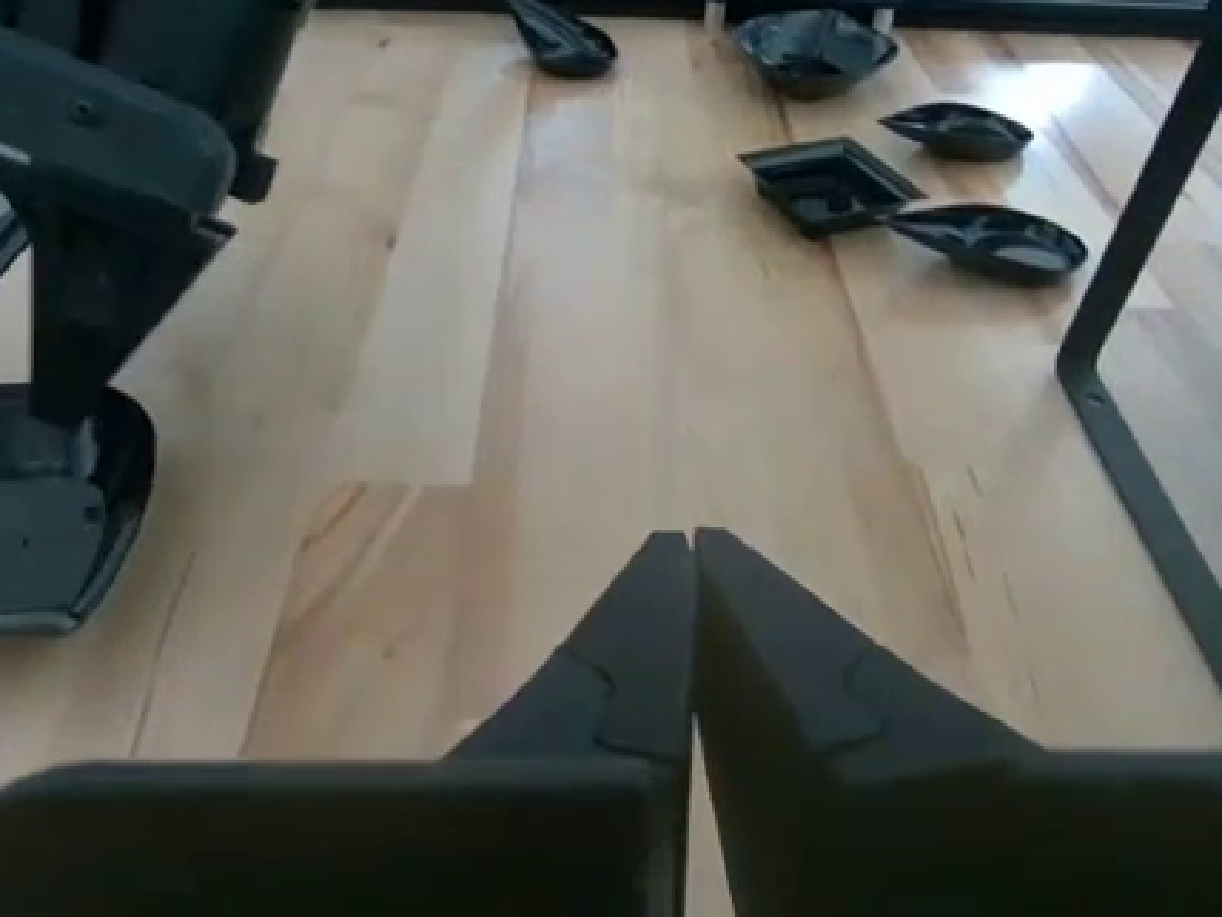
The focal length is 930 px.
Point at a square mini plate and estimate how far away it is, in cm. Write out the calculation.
Pixel: (833, 189)
Endpoints: (766, 199), (900, 175)
Size in the image = √((900 − 766)² + (199 − 175)²) = 136 px
True size ≈ 6.3 cm
Depth = focal length × true size / size in the image = 930 × 6.3 / 136 = 43.1 cm
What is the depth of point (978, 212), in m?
0.393
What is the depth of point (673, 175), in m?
0.436
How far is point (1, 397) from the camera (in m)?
0.267
